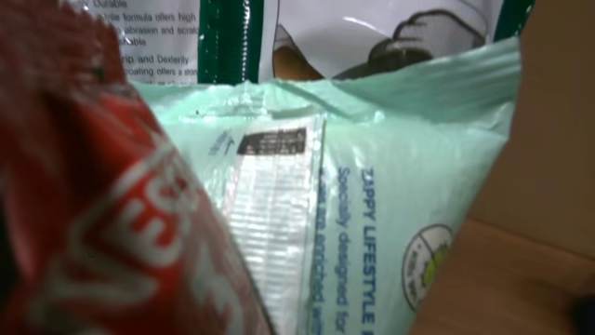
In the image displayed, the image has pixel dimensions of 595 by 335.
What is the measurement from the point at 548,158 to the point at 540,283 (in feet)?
0.819

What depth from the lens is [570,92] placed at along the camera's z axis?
38.8 centimetres

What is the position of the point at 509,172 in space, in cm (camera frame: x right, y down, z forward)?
(36.2, 0.7, 51.5)

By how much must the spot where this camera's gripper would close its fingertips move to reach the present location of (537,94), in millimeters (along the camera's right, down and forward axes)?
(324, -134, 308)

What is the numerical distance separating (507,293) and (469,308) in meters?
0.086

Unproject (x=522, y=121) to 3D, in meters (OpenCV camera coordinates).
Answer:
(0.329, -0.069, 0.440)

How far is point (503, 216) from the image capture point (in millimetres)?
598

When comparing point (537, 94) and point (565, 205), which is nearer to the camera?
point (537, 94)

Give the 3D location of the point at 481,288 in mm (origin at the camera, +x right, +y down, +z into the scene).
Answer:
(328, 215, 538)

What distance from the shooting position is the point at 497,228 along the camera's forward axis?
2.030 ft

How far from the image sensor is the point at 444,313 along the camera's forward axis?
19.93 inches

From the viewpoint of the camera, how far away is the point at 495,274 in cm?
55.8

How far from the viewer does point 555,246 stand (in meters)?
0.605

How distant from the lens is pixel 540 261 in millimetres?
582

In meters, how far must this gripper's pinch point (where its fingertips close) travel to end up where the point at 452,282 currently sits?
0.552

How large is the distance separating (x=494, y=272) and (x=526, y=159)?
22.1cm

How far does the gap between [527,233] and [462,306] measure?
0.233 m

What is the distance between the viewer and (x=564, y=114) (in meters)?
0.412

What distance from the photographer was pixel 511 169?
51.0 centimetres

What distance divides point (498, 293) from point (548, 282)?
11.1 cm

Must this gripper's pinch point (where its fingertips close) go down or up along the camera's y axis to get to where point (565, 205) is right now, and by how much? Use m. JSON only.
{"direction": "down", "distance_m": 0.031}

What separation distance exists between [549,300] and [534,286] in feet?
0.096
